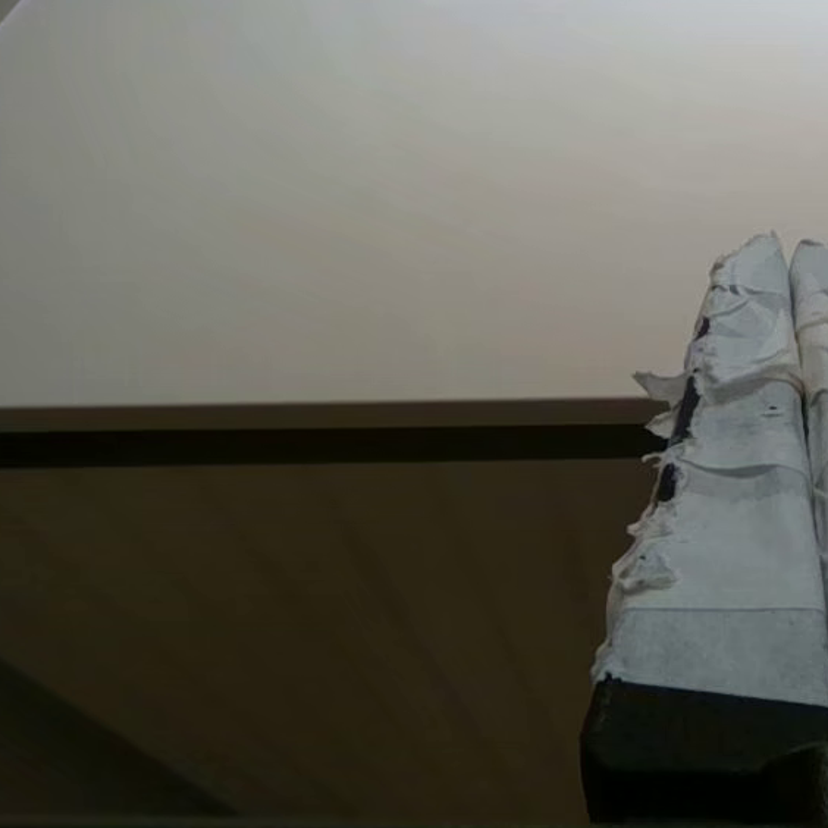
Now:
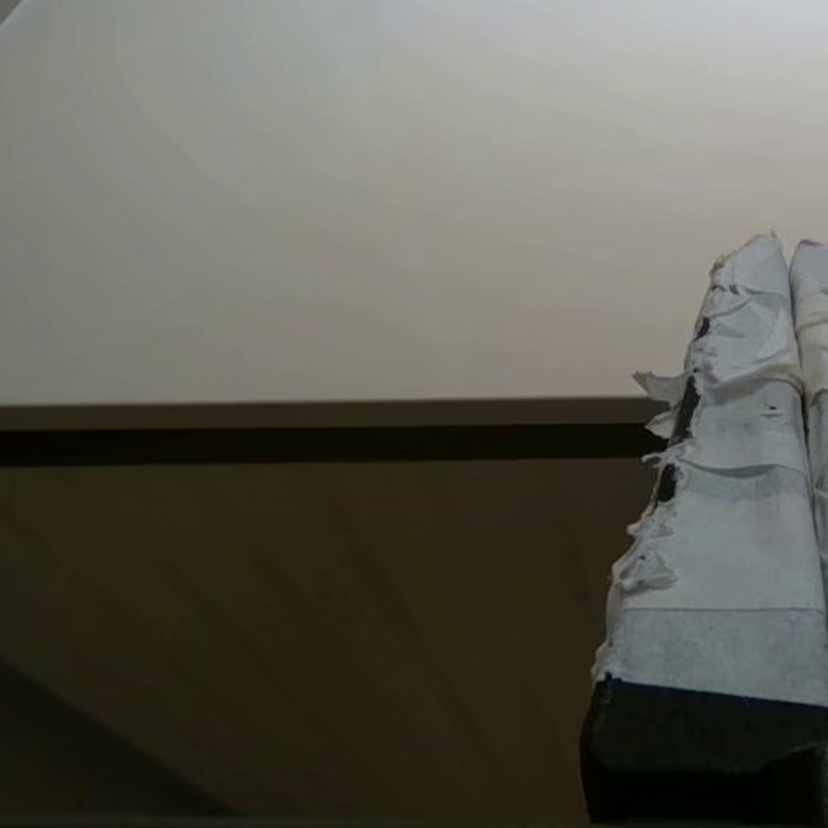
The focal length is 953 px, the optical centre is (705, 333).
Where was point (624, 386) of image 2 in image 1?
[624, 387]
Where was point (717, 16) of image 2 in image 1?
[717, 15]
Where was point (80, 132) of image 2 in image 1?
[79, 132]
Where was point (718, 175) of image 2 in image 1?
[719, 174]
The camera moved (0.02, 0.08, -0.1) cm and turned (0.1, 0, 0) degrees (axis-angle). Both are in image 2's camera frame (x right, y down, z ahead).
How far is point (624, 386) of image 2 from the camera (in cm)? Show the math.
Match in image 1: (624, 387)
Lens distortion: small
Without the rotation = (624, 387) rotated by (-0.1, 0, 0) degrees = (624, 389)
Parallax in y = 389 − 386 = 3 px, too small to triangulate
Estimated depth ≈ 30.5 cm
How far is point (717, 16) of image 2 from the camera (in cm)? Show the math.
Match in image 1: (717, 15)
Lens distortion: small
Without the rotation = (717, 15) rotated by (-0.1, 0, 0) degrees = (717, 17)
Parallax in y = 17 − 16 = 1 px, too small to triangulate
Estimated depth ≈ 45.4 cm
